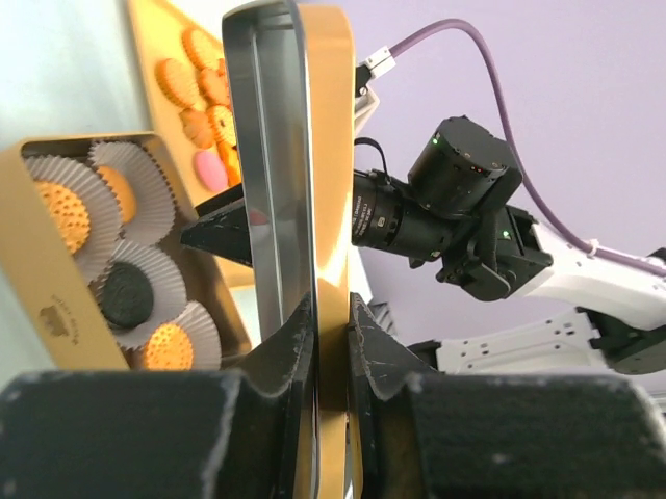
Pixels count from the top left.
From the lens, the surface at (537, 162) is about 79 cm away.
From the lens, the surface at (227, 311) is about 34 cm away.
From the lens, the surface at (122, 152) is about 29 cm away.
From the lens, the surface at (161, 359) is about 29 cm away.
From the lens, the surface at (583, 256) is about 37 cm away.
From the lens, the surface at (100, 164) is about 28 cm away.
